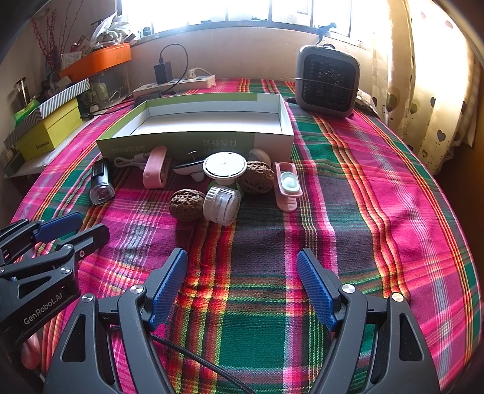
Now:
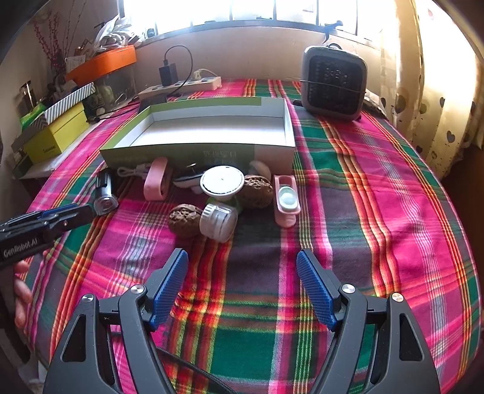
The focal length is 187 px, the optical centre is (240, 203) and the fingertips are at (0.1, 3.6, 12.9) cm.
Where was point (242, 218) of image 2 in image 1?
[244, 204]
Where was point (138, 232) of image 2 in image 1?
[137, 219]
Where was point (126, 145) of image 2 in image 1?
[124, 135]
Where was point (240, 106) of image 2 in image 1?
[237, 101]
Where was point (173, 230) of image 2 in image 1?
[175, 214]
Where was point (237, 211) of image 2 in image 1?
[239, 195]
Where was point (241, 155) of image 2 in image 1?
[241, 144]
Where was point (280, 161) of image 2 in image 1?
[279, 149]
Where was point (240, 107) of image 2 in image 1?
[236, 102]
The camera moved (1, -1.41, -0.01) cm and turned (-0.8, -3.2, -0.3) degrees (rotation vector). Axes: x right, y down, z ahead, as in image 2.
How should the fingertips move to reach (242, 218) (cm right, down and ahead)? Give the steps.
Same point in image 1: (244, 204)
Lens distortion: small
Without the rotation = (244, 204) rotated by (0.8, 3.2, 0.3) degrees = (254, 201)
Disparity in y = 201 - 218 = -17 px
Pixels from centre = 201 - 203 = -2 px
Depth = (focal length * move down - pixels from centre * move ahead) / disparity = (187 * (-1.41) - (-2) * (-0.01)) / (-17) = (-263.67 - 0.02) / (-17) = -263.69 / (-17) = 15.5 cm
Right of the camera = (x - centre x) * depth / focal length = (242 - 240) * 15.5 / 187 = 0.2 cm
Down from the camera = (y - centre y) * depth / focal length = (218 - 203) * 15.5 / 187 = 1.2 cm
Offset = (right, down, depth) - fingertips = (0.2, 1.2, 15.5) - (0.1, 3.6, 12.9) = (0.1, -2.4, 2.6) cm
Is that point where the fingertips would close? no
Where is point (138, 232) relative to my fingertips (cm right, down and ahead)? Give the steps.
Same point in image 1: (137, 219)
Lens distortion: large, but it has little effect on this depth
Without the rotation = (137, 219) rotated by (0.8, 3.2, 0.3) degrees = (150, 215)
Disparity in y = 215 - 232 = -17 px
Pixels from centre = 215 - 203 = 12 px
Depth = (focal length * move down - pixels from centre * move ahead) / disparity = (187 * (-1.41) - 12 * (-0.01)) / (-17) = (-263.67 - (-0.12)) / (-17) = -263.55 / (-17) = 15.5 cm
Right of the camera ~ -9.6 cm
Down from the camera ~ 2.7 cm
Offset = (right, down, depth) - fingertips = (-9.6, 2.7, 15.5) - (0.1, 3.6, 12.9) = (-9.7, -0.9, 2.6) cm
Is that point where the fingertips would close? no
